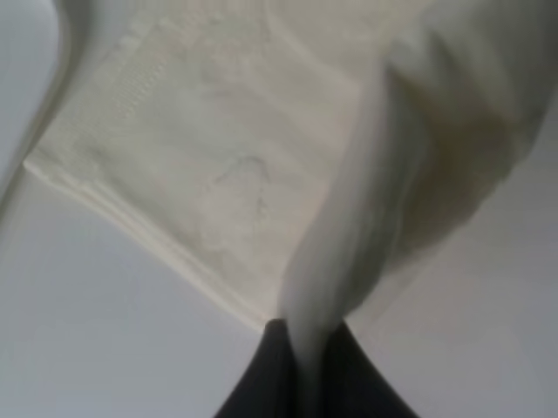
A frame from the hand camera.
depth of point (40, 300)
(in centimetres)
22.2 cm
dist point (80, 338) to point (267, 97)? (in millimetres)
124 mm
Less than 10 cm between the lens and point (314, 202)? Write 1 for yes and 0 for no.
0
